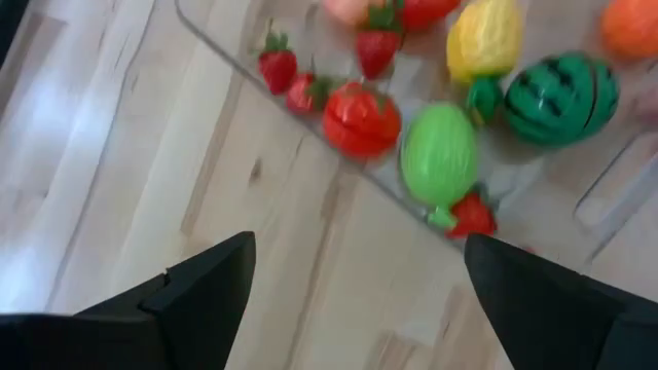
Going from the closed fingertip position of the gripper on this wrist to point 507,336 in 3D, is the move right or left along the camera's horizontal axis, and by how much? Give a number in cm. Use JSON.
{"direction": "right", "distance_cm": 3.6}

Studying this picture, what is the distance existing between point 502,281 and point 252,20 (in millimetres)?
291

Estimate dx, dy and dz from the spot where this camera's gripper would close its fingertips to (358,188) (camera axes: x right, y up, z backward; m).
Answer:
(0.011, 0.019, -0.154)

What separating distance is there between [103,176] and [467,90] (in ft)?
1.04

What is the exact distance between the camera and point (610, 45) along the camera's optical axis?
0.25m

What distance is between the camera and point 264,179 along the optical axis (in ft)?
0.90

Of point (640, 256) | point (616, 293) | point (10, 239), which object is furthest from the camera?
point (10, 239)

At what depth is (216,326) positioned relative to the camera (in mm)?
78

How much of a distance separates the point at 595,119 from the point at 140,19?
0.37 meters

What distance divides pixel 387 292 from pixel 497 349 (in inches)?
3.44

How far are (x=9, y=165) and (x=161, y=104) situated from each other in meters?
0.15

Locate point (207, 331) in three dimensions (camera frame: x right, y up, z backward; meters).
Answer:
(-0.028, -0.032, -0.073)

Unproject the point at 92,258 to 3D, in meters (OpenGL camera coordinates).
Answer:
(-0.206, -0.060, -0.283)

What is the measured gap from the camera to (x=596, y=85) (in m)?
0.19

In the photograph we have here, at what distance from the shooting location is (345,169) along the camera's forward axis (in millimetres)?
266

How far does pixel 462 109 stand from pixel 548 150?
2.78 inches

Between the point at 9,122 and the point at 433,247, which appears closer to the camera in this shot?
the point at 433,247

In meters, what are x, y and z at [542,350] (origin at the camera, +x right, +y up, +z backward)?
(0.047, -0.037, -0.074)

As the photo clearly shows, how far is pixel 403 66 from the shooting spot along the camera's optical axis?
0.881ft

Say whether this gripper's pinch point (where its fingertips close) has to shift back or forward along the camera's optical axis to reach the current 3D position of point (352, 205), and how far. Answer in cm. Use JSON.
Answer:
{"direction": "forward", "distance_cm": 15.3}

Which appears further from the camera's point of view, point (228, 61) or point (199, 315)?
point (228, 61)

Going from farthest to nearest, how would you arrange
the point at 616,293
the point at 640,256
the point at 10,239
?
the point at 10,239
the point at 640,256
the point at 616,293

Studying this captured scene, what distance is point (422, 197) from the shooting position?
22.1 cm

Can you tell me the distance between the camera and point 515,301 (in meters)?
0.08

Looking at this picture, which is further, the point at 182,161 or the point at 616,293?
the point at 182,161

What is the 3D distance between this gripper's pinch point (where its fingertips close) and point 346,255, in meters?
0.15

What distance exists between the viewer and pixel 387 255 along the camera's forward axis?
0.26 m
